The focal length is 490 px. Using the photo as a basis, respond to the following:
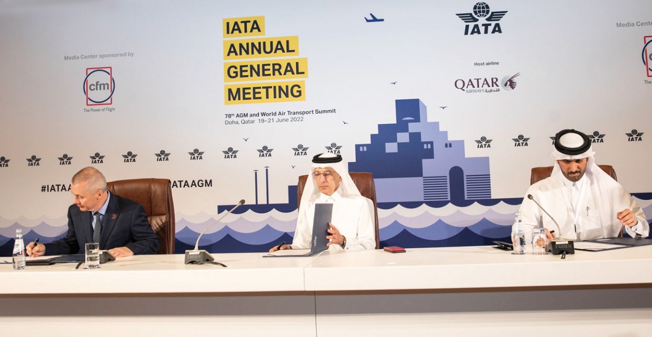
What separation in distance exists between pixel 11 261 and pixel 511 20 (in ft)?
13.1

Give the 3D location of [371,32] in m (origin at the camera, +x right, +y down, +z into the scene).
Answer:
(0.40, -1.19, 4.30)

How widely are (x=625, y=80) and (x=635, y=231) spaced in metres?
1.91

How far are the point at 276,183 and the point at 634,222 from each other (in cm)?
267

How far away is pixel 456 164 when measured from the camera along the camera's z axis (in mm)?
4184

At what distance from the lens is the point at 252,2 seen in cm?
442

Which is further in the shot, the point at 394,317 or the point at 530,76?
the point at 530,76

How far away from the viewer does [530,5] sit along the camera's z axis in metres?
4.21

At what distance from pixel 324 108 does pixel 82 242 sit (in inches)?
85.5

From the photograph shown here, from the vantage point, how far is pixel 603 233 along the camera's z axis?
3.10 m

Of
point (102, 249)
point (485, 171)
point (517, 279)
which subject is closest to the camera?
point (517, 279)

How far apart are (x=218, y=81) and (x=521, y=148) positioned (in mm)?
2683

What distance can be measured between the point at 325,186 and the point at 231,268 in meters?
1.76

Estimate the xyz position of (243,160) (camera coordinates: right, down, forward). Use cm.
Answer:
(-73, -7, 434)

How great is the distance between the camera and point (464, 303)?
68.1 inches

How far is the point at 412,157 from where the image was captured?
13.8 ft

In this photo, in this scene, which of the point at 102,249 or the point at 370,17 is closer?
the point at 102,249

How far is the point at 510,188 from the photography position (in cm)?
414

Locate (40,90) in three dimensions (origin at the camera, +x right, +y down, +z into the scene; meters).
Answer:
(-2.63, -0.72, 4.55)

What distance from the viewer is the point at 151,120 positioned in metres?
4.42

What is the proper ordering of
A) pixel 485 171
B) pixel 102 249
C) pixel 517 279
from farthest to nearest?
pixel 485 171 → pixel 102 249 → pixel 517 279

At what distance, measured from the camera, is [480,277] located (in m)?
1.65

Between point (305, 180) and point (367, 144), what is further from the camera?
point (367, 144)
